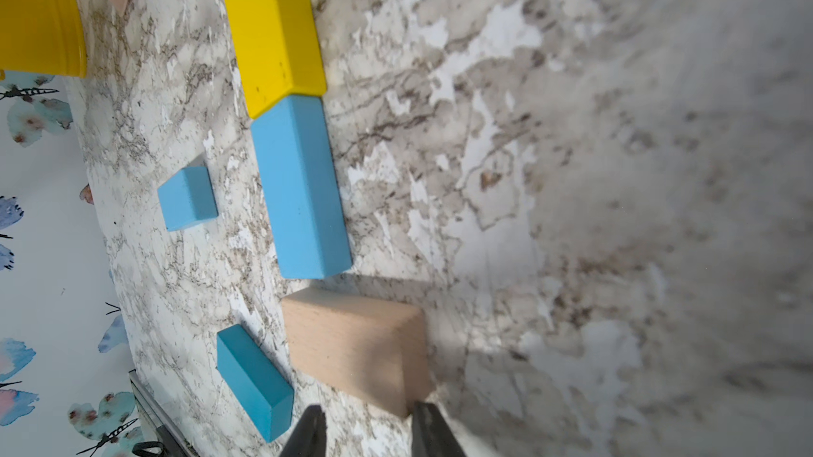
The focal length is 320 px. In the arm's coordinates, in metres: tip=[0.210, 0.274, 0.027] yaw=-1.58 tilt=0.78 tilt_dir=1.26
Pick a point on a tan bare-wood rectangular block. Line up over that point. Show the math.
Tan bare-wood rectangular block: at (356, 350)
Spot straight below the gripper: (381, 410)
Offset right in the picture: about -0.009 m
Offset up in the picture: about 0.016 m
Picture right, in the arm's axes = (cos(yaw), sin(yaw)) = (cos(-1.58), sin(-1.58)) = (-0.009, -1.000)
Picture up, in the arm's axes = (-sin(yaw), cos(yaw)) = (1.000, -0.009)
Move = offset right * picture right + offset up * picture up = -0.009 * (-0.009, -1.000) + 0.016 * (1.000, -0.009) = (0.016, 0.009) m
Target = tip + move = (0.210, 0.274) + (0.016, 0.009) = (0.226, 0.283) m
Distance to move = sqrt(0.016^2 + 0.009^2) = 0.018 m
Lined up before moving (within 0.02 m)? 0.018 < 0.02, so yes
